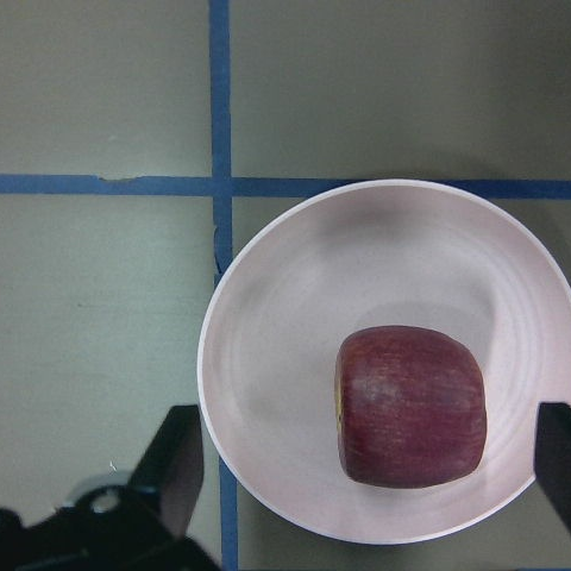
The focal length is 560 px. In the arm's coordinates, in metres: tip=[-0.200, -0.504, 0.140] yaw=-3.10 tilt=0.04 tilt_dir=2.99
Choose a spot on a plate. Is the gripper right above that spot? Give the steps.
Plate: at (377, 252)
Spot straight below the gripper: (345, 299)
Gap right in the picture ≈ 0.017 m
Gap up in the picture ≈ 0.025 m
Picture right, in the arm's axes = (cos(yaw), sin(yaw)) = (cos(-3.10), sin(-3.10)) = (-0.999, -0.042)
Picture up, in the arm's axes = (-sin(yaw), cos(yaw)) = (0.042, -0.999)
Move = gap right × picture right + gap up × picture up = 0.017 × (-0.999, -0.042) + 0.025 × (0.042, -0.999) = (-0.016, -0.026) m
New position = tip + move = (-0.200, -0.504) + (-0.016, -0.026) = (-0.216, -0.530) m
Length of the move = √((-0.016)² + (-0.026)²) = 0.031 m
Lined up (within 0.02 m)? 0.031 ≥ 0.02, so no
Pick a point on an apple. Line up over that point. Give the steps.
Apple: at (411, 413)
Spot straight below the gripper: (345, 299)
Gap right in the picture ≈ 0.024 m
Gap up in the picture ≈ -0.029 m
Picture right, in the arm's axes = (cos(yaw), sin(yaw)) = (cos(-3.10), sin(-3.10)) = (-0.999, -0.042)
Picture up, in the arm's axes = (-sin(yaw), cos(yaw)) = (0.042, -0.999)
Move = gap right × picture right + gap up × picture up = 0.024 × (-0.999, -0.042) + (-0.029) × (0.042, -0.999) = (-0.025, 0.028) m
New position = tip + move = (-0.200, -0.504) + (-0.025, 0.028) = (-0.225, -0.476) m
Length of the move = √((-0.025)² + 0.028²) = 0.038 m
Already lined up (within 0.02 m)? 0.038 ≥ 0.02, so no
